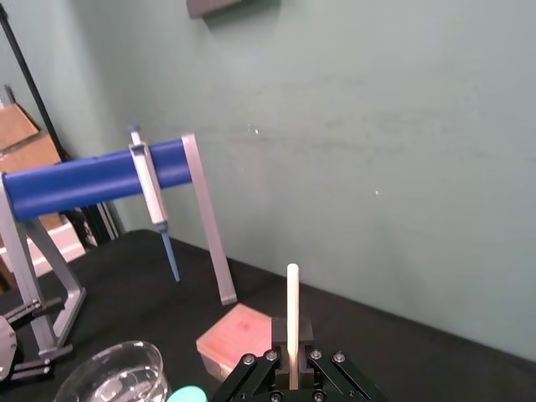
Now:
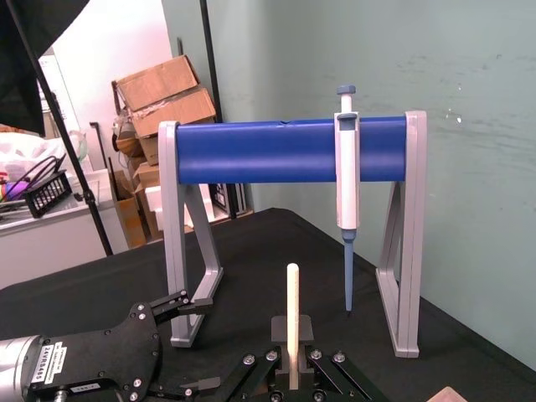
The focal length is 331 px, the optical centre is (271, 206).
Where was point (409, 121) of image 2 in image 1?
[184, 141]
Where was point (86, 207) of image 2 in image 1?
out of view
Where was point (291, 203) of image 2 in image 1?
hidden
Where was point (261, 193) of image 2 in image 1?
[133, 225]
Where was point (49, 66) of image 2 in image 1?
out of view
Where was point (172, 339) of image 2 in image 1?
[40, 352]
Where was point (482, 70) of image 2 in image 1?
[259, 95]
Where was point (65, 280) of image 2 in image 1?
out of view
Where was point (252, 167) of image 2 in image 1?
[78, 195]
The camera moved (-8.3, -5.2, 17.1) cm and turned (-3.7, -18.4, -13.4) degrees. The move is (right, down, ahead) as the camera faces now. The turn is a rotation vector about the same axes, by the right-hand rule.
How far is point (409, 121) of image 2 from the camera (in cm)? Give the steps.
Same point in image 1: (184, 141)
Lens distortion: small
With the camera's turn undone = (184, 141) rotated by (3.7, 18.4, 13.4) degrees = (311, 114)
Disparity in x = 311 - 409 = -98 px
Pixels from centre = 311 - 271 = 40 px
Depth = (focal length * move right - pixels from centre * move ahead) / disparity = (331 * (-8.3) - 40 * 17.1) / (-98) = (-2747.3 - 684) / (-98) = -3431.3 / (-98) = 35.0 cm
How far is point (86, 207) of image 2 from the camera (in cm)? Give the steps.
Same point in image 1: out of view, so can't triangulate
Depth ~ 105.6 cm
